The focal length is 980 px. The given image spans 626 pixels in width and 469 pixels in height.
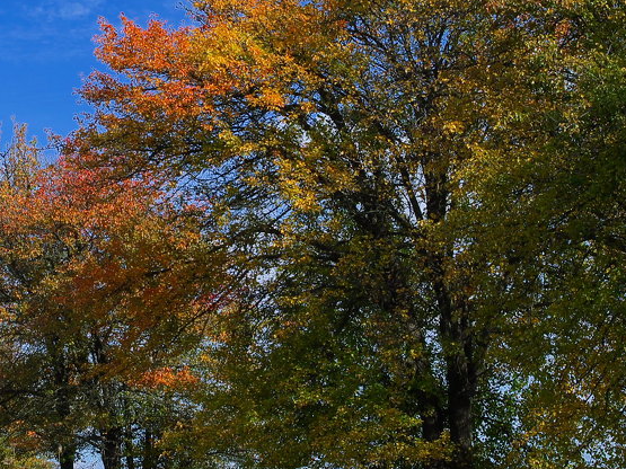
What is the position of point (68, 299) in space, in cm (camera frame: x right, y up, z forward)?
(-521, -139, 2054)

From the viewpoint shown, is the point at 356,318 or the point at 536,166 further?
the point at 356,318

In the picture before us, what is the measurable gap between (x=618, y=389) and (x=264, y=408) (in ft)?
20.2

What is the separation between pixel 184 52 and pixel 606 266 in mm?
7862

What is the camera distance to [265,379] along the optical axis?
17545mm

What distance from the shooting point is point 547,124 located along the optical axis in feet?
47.0

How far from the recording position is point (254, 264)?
17.6 metres

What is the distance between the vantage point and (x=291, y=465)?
1760cm

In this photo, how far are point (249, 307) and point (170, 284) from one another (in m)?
1.66

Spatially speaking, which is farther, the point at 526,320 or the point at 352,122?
the point at 352,122

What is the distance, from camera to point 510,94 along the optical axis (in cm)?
1603

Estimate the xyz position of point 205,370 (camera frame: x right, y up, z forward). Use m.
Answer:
(-2.62, -3.32, 23.97)

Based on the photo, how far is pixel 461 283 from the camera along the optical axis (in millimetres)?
16641

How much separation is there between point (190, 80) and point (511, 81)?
5.46 metres

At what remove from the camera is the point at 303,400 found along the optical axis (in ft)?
55.2

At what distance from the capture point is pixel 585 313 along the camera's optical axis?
13618 mm

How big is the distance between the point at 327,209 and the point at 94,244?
28.1ft

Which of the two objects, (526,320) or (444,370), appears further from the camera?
(444,370)

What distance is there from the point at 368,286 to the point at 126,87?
5657 millimetres

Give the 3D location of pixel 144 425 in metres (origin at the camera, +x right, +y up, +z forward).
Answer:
(-4.23, -4.83, 24.54)

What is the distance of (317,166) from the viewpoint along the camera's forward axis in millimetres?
16948
